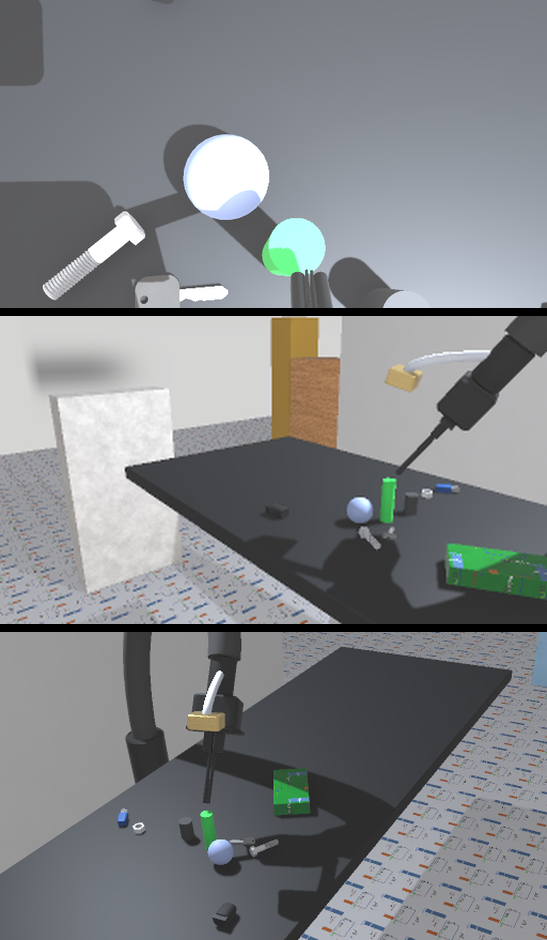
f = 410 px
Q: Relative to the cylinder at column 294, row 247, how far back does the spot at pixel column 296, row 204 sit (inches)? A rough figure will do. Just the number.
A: 3
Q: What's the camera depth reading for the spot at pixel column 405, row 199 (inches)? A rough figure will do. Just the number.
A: 9
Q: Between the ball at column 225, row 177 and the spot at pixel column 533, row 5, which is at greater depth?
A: spot at pixel column 533, row 5
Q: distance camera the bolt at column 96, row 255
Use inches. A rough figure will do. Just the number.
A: 8
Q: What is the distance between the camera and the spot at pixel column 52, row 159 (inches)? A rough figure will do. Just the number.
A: 9
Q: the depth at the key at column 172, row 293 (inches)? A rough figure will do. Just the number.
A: 8
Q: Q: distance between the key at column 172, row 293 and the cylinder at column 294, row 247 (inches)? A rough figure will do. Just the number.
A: 4
